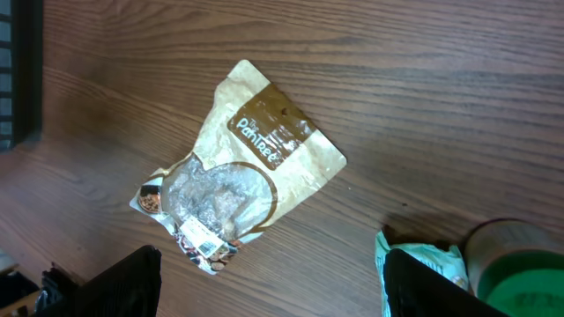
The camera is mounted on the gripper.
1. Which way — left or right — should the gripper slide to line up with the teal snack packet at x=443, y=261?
right
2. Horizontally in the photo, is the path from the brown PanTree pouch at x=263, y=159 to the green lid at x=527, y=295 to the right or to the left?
right
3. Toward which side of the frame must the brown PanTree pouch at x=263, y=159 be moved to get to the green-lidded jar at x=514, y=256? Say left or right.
right
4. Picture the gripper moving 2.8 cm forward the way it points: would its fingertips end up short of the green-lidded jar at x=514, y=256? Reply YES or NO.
YES.
